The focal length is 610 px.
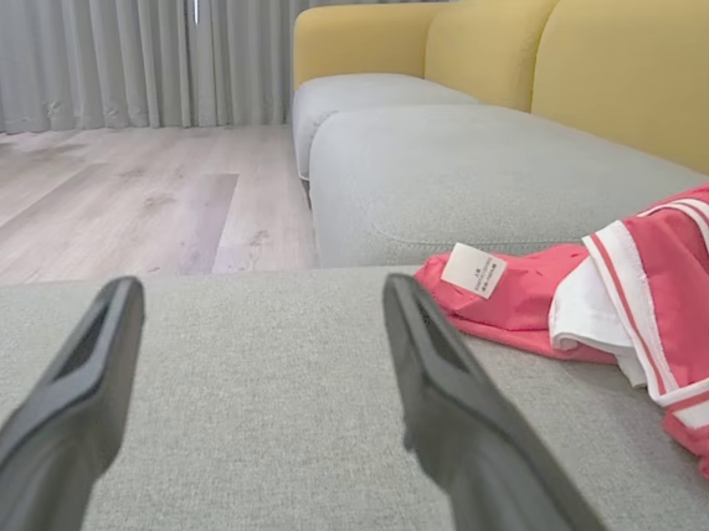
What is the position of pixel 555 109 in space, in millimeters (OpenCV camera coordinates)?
(501, -396, 1608)

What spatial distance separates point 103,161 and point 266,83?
134.3 centimetres

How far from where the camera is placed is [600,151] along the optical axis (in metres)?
1.043

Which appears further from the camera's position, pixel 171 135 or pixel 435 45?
pixel 171 135

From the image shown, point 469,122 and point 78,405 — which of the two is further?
point 469,122

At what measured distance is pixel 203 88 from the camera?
3635mm

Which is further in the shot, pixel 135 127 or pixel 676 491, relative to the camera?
pixel 135 127

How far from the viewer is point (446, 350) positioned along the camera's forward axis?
0.293 feet

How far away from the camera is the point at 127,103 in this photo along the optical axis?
3596mm

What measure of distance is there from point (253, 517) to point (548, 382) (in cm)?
17.6

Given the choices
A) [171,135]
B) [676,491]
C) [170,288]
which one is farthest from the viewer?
[171,135]

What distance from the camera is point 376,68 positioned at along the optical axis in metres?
2.870

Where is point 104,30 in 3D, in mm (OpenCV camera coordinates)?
(-1498, -1429, 3441)

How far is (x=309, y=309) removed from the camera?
16.87 inches

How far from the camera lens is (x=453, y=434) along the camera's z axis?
0.080 meters

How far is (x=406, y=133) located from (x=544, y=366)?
89.0cm

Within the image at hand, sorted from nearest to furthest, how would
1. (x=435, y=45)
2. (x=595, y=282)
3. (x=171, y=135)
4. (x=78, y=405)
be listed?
(x=78, y=405) → (x=595, y=282) → (x=435, y=45) → (x=171, y=135)

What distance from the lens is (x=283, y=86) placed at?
12.142 feet

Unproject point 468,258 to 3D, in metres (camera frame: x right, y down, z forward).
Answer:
(0.068, -0.005, 0.382)

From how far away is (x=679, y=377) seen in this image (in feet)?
1.020

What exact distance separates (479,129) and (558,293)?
89.2 cm

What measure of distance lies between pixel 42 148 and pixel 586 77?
2.720 meters

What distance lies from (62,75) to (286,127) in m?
1.428
